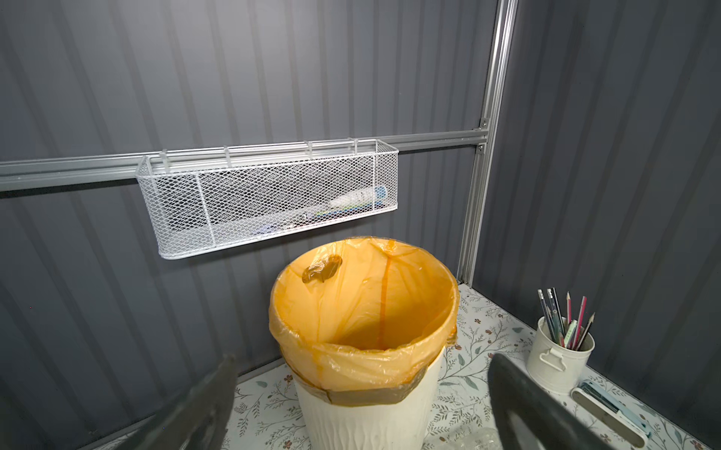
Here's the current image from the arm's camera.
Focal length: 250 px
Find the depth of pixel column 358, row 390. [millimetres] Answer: That's 272 mm.
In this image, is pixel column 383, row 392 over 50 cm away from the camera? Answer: Nope.
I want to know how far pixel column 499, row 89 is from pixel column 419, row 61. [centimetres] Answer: Around 26 cm.
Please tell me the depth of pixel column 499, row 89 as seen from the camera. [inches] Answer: Maybe 26 in.
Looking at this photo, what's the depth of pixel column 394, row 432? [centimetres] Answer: Around 33 cm.
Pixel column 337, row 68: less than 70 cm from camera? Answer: Yep.
